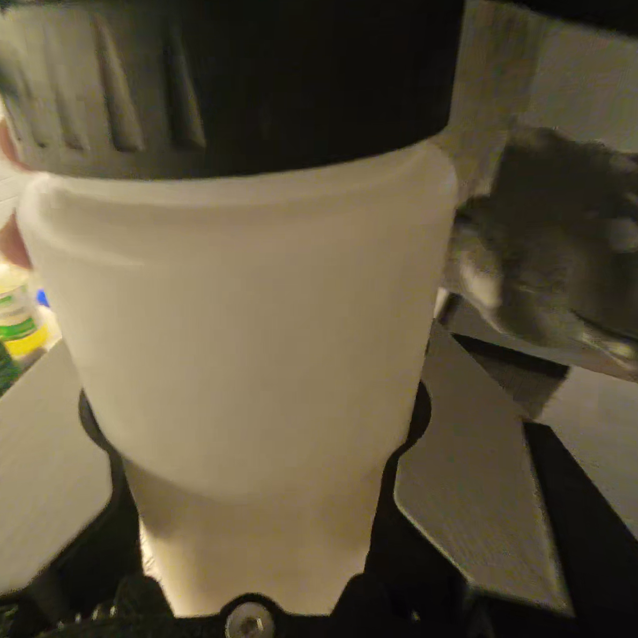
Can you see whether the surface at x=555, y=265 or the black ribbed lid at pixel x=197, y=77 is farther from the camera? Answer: surface at x=555, y=265
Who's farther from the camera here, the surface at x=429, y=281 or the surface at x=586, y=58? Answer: surface at x=586, y=58
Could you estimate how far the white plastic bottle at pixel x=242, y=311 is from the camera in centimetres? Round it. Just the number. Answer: 5
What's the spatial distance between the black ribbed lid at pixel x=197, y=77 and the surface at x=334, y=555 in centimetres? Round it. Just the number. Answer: 9
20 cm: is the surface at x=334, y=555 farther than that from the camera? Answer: no
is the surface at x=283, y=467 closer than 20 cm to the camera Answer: yes
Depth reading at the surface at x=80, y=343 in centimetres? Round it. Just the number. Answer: 6
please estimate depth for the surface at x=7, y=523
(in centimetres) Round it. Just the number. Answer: 6
